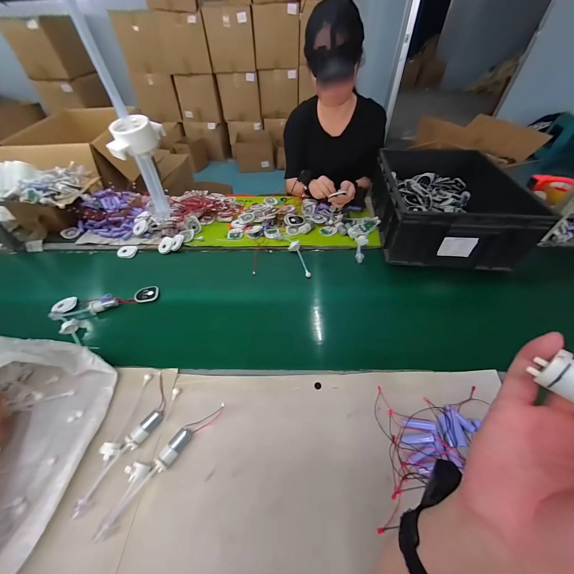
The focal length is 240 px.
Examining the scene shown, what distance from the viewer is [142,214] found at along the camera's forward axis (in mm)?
921

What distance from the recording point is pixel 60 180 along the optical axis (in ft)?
2.838

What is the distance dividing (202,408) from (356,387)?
299 mm

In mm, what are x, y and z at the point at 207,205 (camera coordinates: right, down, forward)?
(-296, -304, 904)

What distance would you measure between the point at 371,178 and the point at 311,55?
1.558 feet

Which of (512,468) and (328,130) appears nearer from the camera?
(512,468)

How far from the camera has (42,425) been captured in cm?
45.7

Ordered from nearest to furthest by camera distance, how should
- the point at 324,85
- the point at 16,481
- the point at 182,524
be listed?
the point at 182,524
the point at 16,481
the point at 324,85

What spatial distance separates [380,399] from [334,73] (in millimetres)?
914

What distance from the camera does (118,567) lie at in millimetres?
336

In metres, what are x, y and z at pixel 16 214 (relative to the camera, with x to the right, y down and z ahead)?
(-0.984, -0.264, 0.881)

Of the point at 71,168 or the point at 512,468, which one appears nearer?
the point at 512,468

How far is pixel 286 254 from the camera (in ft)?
2.528

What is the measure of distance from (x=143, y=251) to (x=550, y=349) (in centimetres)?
95.4

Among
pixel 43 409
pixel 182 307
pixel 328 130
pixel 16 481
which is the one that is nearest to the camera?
pixel 16 481

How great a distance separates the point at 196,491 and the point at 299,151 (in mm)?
1174

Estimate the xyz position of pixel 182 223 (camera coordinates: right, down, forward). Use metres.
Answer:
(-0.362, -0.223, 0.843)

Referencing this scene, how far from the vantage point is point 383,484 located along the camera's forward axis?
377mm

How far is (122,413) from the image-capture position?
1.511ft

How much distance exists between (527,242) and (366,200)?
559mm

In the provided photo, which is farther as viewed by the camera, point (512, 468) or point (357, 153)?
point (357, 153)

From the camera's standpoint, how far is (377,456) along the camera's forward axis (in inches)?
15.70

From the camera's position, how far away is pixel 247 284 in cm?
69.0
